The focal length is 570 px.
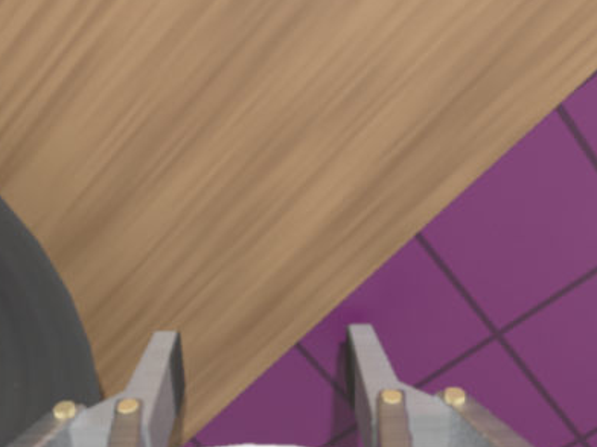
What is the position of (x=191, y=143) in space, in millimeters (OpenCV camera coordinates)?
(-31, -23, 164)

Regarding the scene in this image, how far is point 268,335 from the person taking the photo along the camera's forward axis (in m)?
0.184

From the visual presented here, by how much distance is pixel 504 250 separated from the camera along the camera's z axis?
17.5 cm

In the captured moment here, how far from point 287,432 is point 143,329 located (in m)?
0.062

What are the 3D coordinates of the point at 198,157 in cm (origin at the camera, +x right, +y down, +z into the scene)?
(-2.9, -1.9, 16.5)

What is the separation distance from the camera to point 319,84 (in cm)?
15.9

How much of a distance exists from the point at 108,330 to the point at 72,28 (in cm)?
9.3

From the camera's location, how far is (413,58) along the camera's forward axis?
0.157m

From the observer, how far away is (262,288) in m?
0.178

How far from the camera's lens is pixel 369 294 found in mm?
180

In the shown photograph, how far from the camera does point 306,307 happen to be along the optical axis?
18.1 cm

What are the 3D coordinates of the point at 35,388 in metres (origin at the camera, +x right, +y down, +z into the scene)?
(-0.083, 0.052, 0.177)

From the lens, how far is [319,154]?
0.165 metres

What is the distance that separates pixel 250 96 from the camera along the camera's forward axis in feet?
0.524

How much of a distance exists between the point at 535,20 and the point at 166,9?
0.323 ft

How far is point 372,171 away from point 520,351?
79mm
